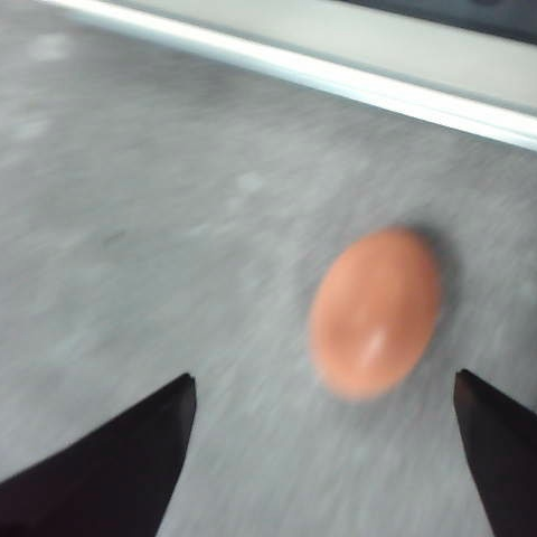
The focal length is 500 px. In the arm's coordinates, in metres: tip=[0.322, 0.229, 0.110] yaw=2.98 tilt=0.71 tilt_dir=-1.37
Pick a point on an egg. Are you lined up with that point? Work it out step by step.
Egg: pixel (376, 302)
Where the gripper would land, going straight down: (368, 396)
Error right in the picture: about 0.007 m
Error up in the picture: about 0.028 m
Picture right, in the arm's axes = (cos(yaw), sin(yaw)) = (cos(2.98), sin(2.98)) = (-0.987, 0.161)
Picture up, in the arm's axes = (-sin(yaw), cos(yaw)) = (-0.161, -0.987)
Move = error right * picture right + error up * picture up = 0.007 * (-0.987, 0.161) + 0.028 * (-0.161, -0.987) = (-0.011, -0.027) m
New position = tip + move = (0.322, 0.229) + (-0.011, -0.027) = (0.311, 0.202) m
Distance to move = sqrt((-0.011)^2 + (-0.027)^2) = 0.029 m
Lined up (within 0.02 m)? 0.029 >= 0.02, so no
